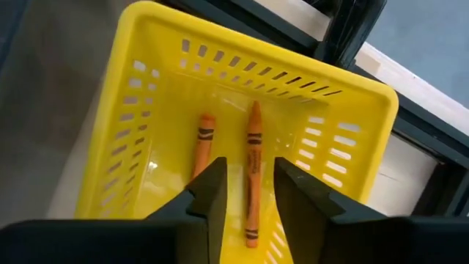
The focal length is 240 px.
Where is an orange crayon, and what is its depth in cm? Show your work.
Pixel: (254, 125)
Endpoints: (251, 247), (255, 101)
Apparent size = sqrt((255 - 251)**2 + (247 - 101)**2) = 146 px
Physical size ~ 9.3 cm
Depth = focal length * physical size / apparent size = 240 * 9.3 / 146 = 15.3 cm
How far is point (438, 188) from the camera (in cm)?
18.0
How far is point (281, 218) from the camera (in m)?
0.095
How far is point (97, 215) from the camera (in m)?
0.091
